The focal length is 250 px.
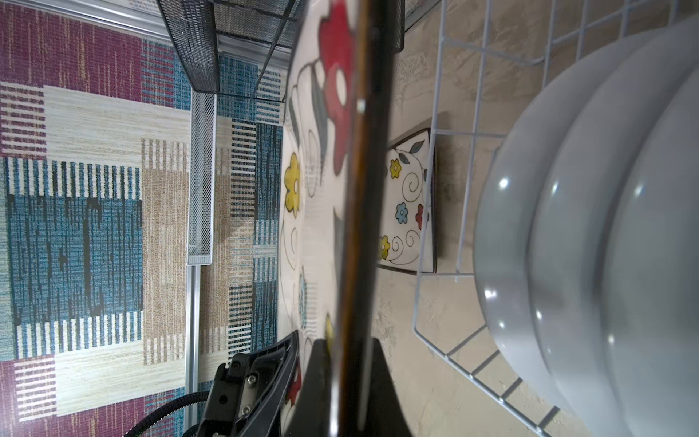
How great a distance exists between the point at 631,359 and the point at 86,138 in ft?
2.706

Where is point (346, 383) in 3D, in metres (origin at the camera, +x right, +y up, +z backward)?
(0.000, -0.041, -0.063)

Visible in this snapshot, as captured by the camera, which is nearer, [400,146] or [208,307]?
[400,146]

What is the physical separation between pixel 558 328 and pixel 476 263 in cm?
3.9

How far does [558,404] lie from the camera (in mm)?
123

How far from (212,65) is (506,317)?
50.6 cm

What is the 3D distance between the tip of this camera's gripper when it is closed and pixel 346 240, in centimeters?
5.5

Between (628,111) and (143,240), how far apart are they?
780mm

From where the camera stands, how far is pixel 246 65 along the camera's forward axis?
2.136 ft

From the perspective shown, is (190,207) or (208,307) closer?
(190,207)

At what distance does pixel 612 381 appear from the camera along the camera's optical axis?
94 millimetres

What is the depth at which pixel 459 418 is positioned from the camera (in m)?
0.352

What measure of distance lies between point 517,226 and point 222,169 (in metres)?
0.685

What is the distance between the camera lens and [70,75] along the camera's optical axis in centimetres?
51.4

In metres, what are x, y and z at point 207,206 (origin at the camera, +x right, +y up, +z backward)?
(-0.337, 0.020, -0.600)

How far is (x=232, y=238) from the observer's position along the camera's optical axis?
0.678m

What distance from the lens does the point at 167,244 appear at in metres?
0.614

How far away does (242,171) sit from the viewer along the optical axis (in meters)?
0.671

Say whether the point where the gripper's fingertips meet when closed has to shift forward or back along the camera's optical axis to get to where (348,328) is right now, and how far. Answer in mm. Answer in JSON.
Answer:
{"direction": "back", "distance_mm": 32}

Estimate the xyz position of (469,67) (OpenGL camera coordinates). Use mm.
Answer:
(173, 193, -342)

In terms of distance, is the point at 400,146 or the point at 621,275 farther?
the point at 400,146

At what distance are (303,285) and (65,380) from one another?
802mm

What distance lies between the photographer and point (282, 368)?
0.188 meters

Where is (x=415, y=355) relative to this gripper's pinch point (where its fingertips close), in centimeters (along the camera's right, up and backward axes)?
(12.6, -18.4, -34.4)

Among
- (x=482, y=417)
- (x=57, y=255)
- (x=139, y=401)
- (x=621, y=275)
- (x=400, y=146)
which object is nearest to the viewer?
(x=621, y=275)

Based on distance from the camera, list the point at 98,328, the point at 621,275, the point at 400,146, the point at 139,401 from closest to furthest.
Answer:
the point at 621,275, the point at 400,146, the point at 98,328, the point at 139,401

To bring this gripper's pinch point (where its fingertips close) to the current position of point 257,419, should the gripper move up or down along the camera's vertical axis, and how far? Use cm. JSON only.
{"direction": "down", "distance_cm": 9.0}
